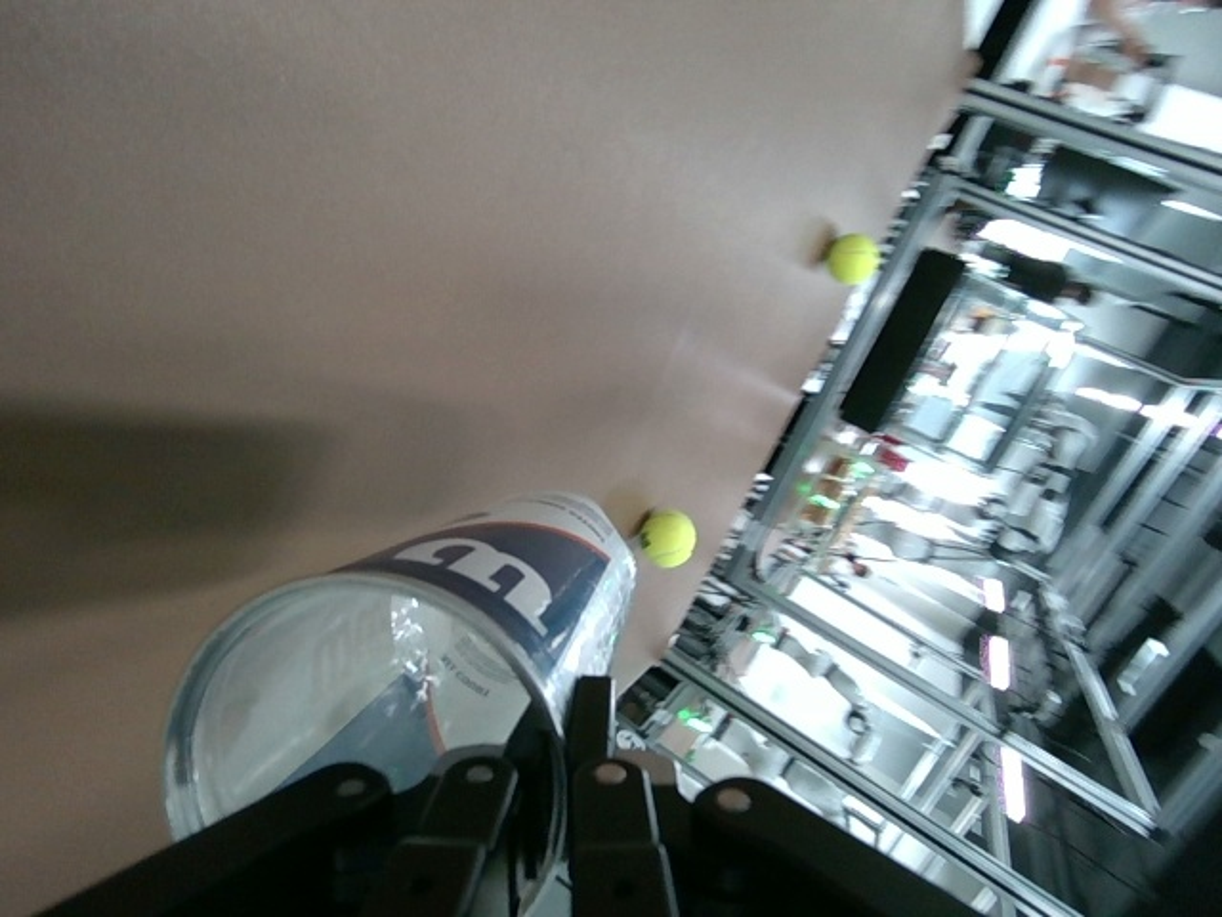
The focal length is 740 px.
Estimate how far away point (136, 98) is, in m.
0.201
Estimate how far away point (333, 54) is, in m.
0.245
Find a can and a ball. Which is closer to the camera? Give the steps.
Can: at (405, 658), depth ≈ 21.1 cm
Ball: at (669, 533), depth ≈ 86.3 cm
Comparison: 21.1 < 86.3
Closer to the camera: can
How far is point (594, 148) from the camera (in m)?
0.403
